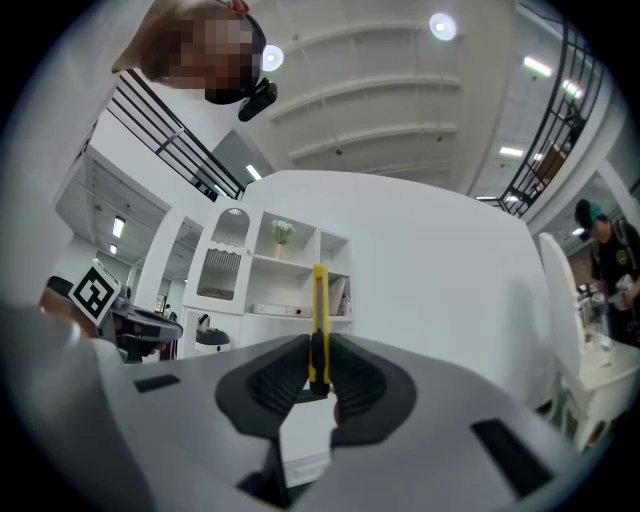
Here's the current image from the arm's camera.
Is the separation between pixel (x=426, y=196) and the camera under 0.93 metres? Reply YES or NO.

NO

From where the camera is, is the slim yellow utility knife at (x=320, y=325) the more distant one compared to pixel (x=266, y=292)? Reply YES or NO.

NO

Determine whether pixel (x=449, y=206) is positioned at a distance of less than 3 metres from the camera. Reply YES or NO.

YES

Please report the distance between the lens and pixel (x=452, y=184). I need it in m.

4.33

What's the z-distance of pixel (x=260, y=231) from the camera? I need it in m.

1.01

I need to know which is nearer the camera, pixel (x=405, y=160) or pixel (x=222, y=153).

pixel (x=222, y=153)

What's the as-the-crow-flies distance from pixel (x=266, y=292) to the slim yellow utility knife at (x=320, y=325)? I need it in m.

0.98

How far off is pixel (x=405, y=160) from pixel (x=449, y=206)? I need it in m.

4.13

